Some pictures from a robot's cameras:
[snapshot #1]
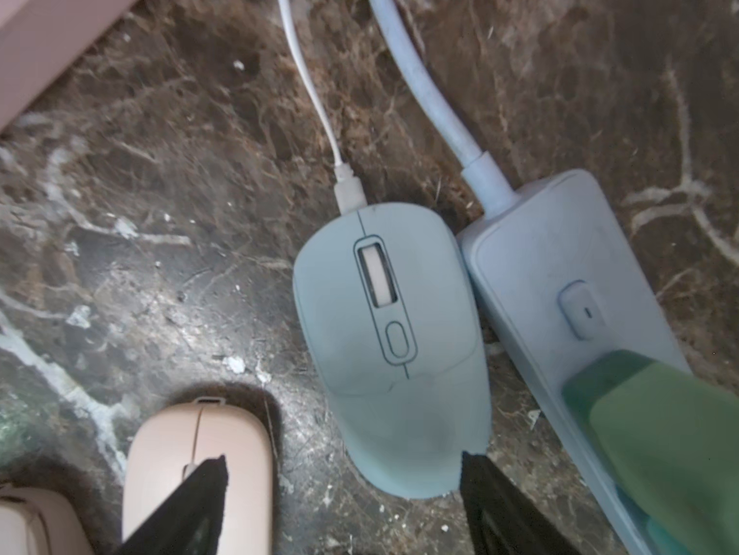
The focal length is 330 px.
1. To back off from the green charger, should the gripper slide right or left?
left
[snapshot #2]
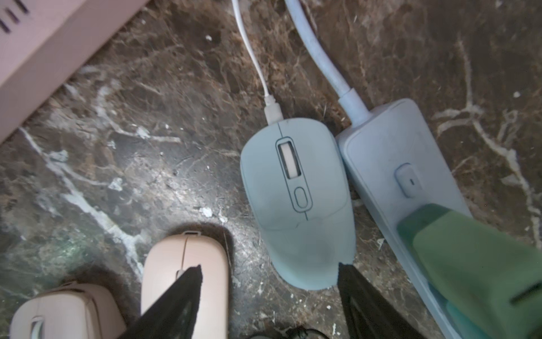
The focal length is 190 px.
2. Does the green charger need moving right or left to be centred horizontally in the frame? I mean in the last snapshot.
left
